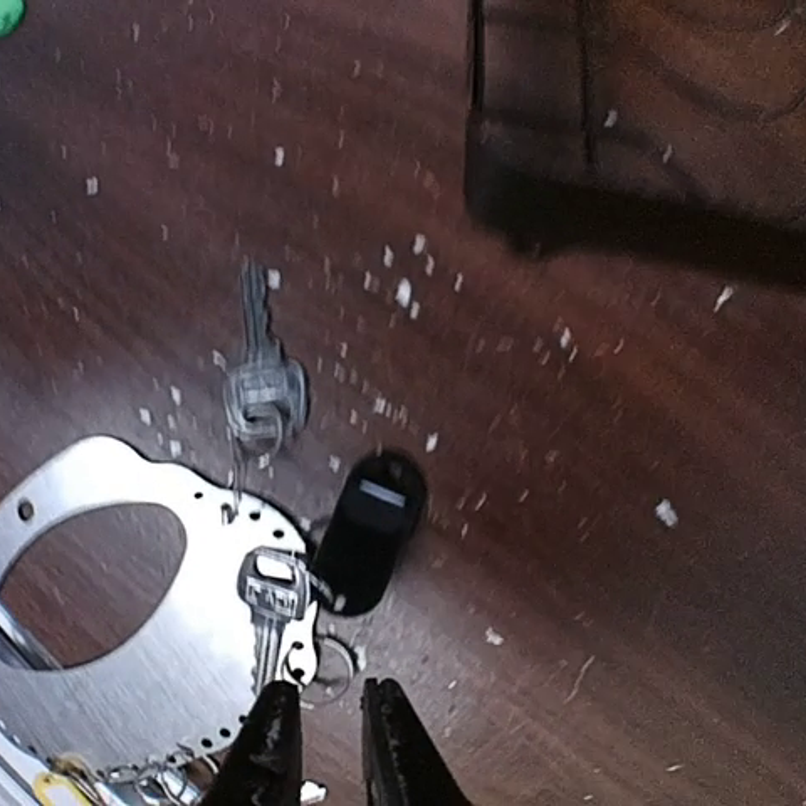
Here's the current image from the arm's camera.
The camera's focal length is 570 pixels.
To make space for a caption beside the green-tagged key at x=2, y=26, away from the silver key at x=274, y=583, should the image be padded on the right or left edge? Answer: left
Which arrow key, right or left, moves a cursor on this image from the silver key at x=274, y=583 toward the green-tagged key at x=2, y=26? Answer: left
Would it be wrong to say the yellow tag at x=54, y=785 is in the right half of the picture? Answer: yes
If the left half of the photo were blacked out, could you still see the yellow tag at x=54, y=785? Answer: no
